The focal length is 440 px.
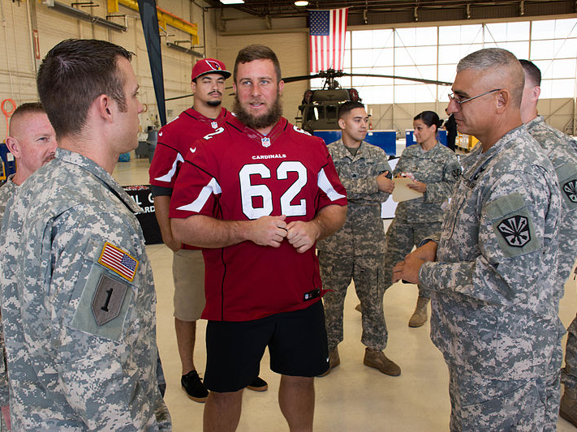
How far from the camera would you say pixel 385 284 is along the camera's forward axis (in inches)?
165

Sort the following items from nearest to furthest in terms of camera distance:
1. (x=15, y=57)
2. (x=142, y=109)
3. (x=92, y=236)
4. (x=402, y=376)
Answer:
(x=92, y=236) → (x=142, y=109) → (x=402, y=376) → (x=15, y=57)

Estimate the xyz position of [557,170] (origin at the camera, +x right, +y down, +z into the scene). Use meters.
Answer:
(1.23, -0.21, 2.08)

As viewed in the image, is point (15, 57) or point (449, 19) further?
point (449, 19)

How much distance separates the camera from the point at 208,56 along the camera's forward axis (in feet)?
74.9

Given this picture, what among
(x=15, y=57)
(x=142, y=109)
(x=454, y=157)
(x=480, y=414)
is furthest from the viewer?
(x=15, y=57)

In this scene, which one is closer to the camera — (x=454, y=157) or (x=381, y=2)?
(x=454, y=157)

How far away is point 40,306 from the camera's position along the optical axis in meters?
0.98

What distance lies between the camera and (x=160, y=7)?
55.4 ft

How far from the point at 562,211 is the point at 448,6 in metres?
22.9

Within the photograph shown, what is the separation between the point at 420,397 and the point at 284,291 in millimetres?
1588

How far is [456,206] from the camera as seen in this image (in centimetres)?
172

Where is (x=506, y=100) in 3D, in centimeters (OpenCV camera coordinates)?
(77, -41, 160)

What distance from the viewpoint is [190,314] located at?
9.38 feet

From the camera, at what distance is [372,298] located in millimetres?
3201

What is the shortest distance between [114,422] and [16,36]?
12731 millimetres

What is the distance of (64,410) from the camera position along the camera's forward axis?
102 centimetres

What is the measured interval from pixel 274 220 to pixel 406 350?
2325 mm

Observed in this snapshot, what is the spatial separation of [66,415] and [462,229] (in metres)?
1.38

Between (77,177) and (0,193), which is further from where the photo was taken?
(0,193)

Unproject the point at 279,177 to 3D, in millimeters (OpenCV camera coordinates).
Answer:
(-38, -163, 1858)

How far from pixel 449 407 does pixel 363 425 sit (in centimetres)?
58

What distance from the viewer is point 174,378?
314 centimetres
